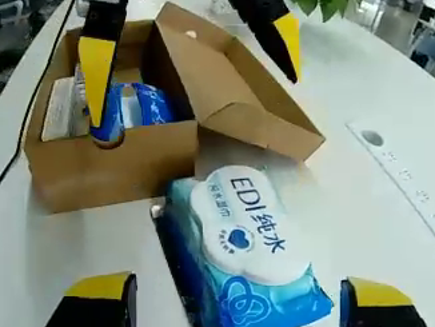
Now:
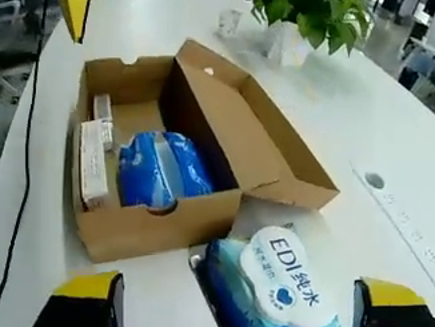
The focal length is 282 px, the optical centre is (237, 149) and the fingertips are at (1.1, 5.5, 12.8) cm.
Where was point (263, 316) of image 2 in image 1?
[210, 262]
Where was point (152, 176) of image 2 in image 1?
[112, 119]
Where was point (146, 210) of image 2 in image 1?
[93, 142]
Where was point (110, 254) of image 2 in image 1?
[64, 198]
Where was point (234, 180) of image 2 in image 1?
[191, 112]
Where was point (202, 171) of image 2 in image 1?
[166, 115]
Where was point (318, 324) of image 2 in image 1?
[284, 278]
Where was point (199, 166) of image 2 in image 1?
[164, 111]
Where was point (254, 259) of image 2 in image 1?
[207, 196]
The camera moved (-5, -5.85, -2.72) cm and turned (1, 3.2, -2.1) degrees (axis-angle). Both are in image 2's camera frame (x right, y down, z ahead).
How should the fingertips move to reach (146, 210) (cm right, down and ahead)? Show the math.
In image 1: (93, 142)
Lens distortion: too large to triangulate
Estimated depth ≈ 22.4 cm
Right of the camera ≈ -7.7 cm
Down from the camera ≈ 5.1 cm
Offset = (right, down, depth) - fingertips = (-7.7, 5.1, 22.4) - (1.1, 5.5, 12.8) = (-8.8, -0.4, 9.6) cm
Between the fingers? no
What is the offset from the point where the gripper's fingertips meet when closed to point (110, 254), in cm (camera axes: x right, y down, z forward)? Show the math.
In image 1: (64, 198)
Lens distortion: too large to triangulate
Estimated depth ≈ 24.7 cm
Right of the camera ≈ -12.7 cm
Down from the camera ≈ 10.5 cm
Offset = (right, down, depth) - fingertips = (-12.7, 10.5, 24.7) - (1.1, 5.5, 12.8) = (-13.8, 5.0, 11.9) cm
Between the fingers? no
